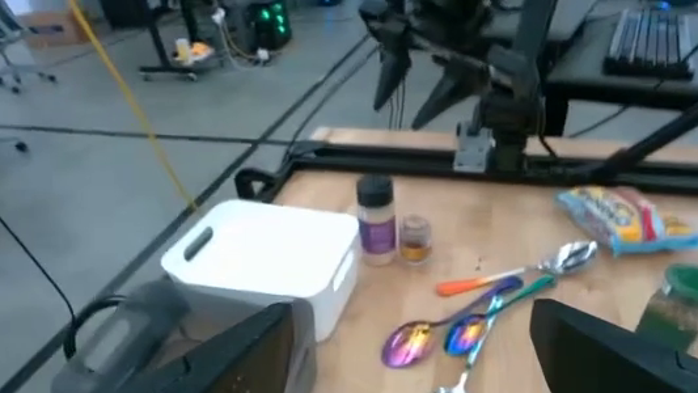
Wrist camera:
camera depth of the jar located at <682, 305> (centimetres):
34.5
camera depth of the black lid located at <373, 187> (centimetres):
49.0
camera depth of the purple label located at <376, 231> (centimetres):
51.4
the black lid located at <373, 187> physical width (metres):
0.041
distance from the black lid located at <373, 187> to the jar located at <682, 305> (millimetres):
313
